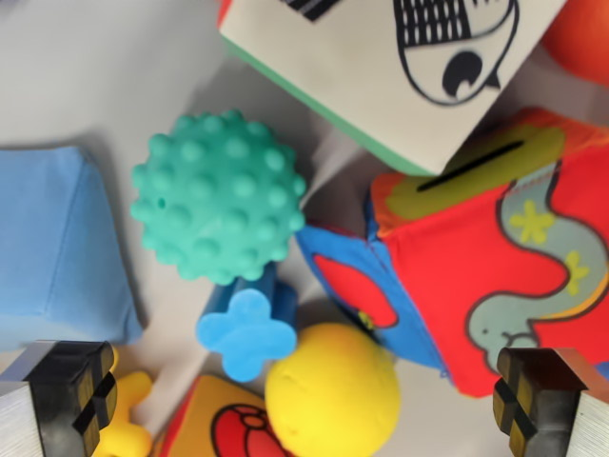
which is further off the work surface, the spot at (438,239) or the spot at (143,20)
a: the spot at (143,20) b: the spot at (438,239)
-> b
